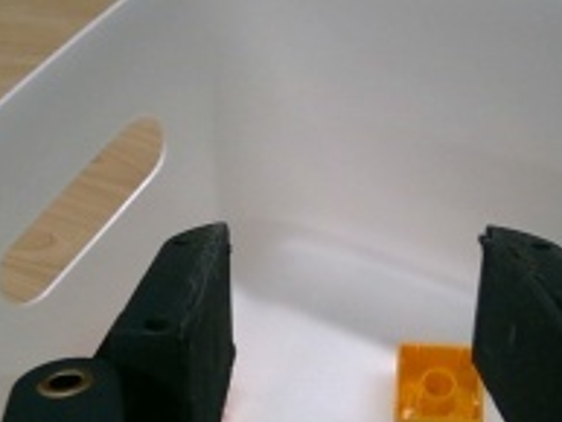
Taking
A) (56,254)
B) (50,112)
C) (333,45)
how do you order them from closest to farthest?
(50,112) → (333,45) → (56,254)

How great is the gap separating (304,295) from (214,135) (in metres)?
0.086

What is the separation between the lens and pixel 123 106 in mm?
225

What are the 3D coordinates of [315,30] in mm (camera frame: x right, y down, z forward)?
(13, -63, 227)

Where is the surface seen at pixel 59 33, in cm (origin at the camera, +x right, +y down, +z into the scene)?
(-17.3, -13.8, 51.2)

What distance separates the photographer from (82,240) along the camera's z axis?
1.172ft

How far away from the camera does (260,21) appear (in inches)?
9.26

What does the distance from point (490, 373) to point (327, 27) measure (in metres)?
0.157

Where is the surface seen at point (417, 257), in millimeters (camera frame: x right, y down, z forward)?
(62, 21, 284)

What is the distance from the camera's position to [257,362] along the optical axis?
10.94 inches

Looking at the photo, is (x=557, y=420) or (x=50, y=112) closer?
(x=557, y=420)

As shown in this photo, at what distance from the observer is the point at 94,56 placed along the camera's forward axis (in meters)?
0.210

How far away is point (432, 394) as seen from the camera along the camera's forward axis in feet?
0.752

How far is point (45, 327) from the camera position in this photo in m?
0.218

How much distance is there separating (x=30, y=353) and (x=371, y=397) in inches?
5.23

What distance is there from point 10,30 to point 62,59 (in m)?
0.378

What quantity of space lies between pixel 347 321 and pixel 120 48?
14.8cm

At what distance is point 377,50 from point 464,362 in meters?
0.118

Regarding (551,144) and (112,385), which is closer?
(112,385)

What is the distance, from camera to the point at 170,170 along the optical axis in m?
0.254

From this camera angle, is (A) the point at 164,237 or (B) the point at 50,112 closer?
(B) the point at 50,112

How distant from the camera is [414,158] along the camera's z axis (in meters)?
0.245

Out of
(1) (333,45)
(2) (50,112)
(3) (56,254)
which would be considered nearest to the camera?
(2) (50,112)
